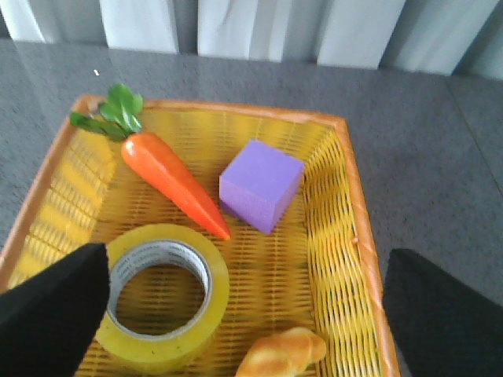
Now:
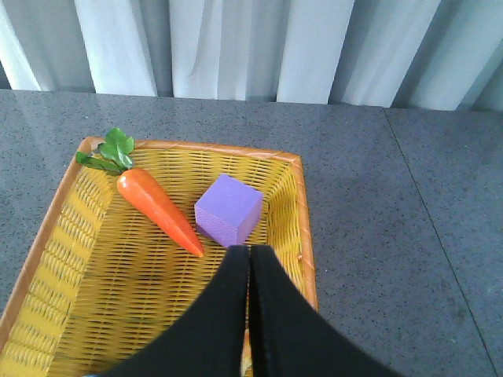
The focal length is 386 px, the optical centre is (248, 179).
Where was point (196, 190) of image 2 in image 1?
[220, 159]
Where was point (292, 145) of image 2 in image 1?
[336, 113]
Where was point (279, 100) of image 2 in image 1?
[321, 62]
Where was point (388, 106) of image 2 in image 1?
[449, 74]
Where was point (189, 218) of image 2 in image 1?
[211, 193]
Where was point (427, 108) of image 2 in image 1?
[494, 78]
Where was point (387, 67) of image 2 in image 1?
[455, 23]
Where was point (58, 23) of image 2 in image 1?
out of view
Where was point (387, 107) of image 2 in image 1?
[447, 76]
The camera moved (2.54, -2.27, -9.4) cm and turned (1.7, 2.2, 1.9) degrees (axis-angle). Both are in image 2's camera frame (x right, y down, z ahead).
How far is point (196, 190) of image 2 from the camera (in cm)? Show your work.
Match in image 1: (220, 159)
Lens distortion: small
Corrected for the turn = (220, 159) rotated by (-1.7, -2.2, -1.9) degrees = (205, 172)
Shift in y = 172 − 190 = -18 px
Pixels from centre = 172 − 179 = -7 px
Depth = (focal length × move down − pixels from centre × move ahead) ÷ shift = (386 × (-2.27) − (-7) × (-9.4)) ÷ (-18) = (-876.22 − 65.8) ÷ (-18) = -942.02 ÷ (-18) = 52.3 cm
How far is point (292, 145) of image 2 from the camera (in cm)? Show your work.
Match in image 1: (336, 113)
Lens distortion: small
Corrected for the turn = (336, 113) rotated by (-1.7, -2.2, -1.9) degrees = (318, 123)
Shift in x = 318 − 292 = 26 px
Pixels from centre = 318 − 248 = 70 px
Depth = (focal length × move right − pixels from centre × move ahead) ÷ shift = (386 × 2.54 − 70 × (-9.4)) ÷ 26 = (980.44 − (-658)) ÷ 26 = 1638.44 ÷ 26 = 63.0 cm
